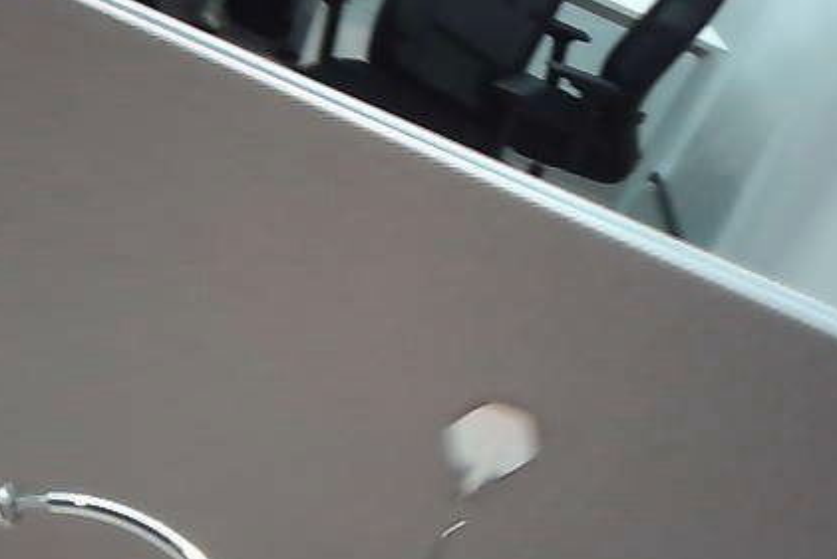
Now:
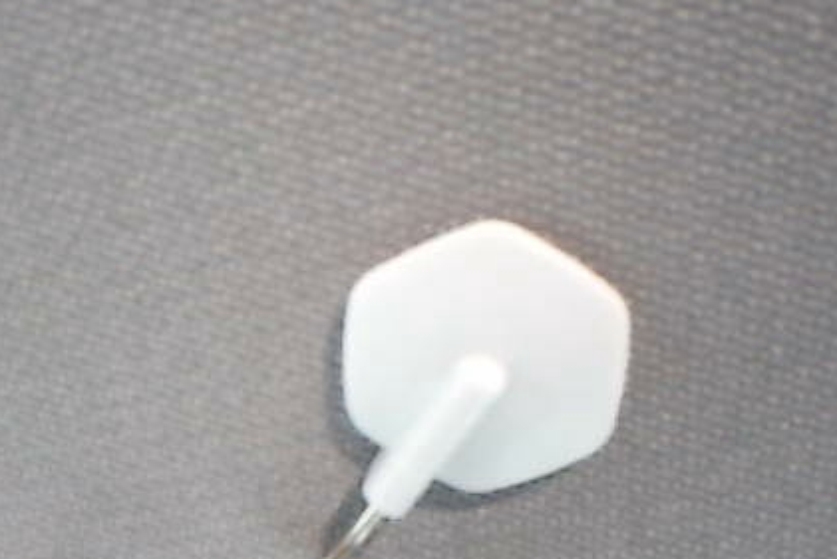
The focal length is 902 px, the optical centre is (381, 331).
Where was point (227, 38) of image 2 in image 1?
[419, 383]
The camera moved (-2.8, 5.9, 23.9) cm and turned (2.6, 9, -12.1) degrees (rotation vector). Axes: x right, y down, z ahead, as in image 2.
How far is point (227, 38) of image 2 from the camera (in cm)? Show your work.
Match in image 1: (419, 383)
Lens distortion: small
Without the rotation = (419, 383) rotated by (-2.6, -9, 12.1) degrees = (261, 416)
Parallax in y = 416 - 38 = 378 px
Pixels from centre = 416 - 331 = 85 px
Depth = (focal length * move down - pixels from centre * move ahead) / parallax = (902 * 5.9 - 85 * 23.9) / 378 = (5321.8 - 2031.5) / 378 = 3290.3 / 378 = 8.7 cm
